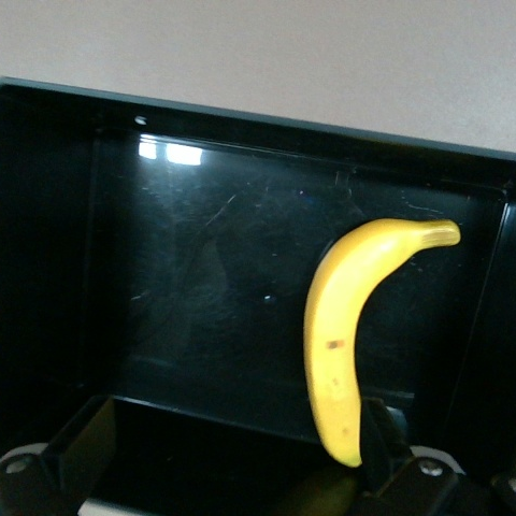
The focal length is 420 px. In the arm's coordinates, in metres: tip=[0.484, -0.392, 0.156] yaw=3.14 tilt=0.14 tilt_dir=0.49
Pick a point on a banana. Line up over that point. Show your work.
Banana: at (338, 324)
Where the gripper would land: (275, 312)
Offset right in the image ≈ 0.045 m
Offset up in the image ≈ 0.004 m
Image right, in the arm's axes = (cos(yaw), sin(yaw)) = (cos(3.14), sin(3.14)) = (-1.000, 0.002)
Image up, in the arm's axes = (-sin(yaw), cos(yaw)) = (-0.002, -1.000)
Move = offset right * image right + offset up * image up = 0.045 * (-1.000, 0.002) + 0.004 * (-0.002, -1.000) = (-0.045, -0.004) m
Target = tip + move = (0.484, -0.392) + (-0.045, -0.004) = (0.439, -0.396) m
Distance to move = sqrt((-0.045)^2 + (-0.004)^2) = 0.045 m
Lined up before the move (within 0.02 m)? 0.045 >= 0.02, so no
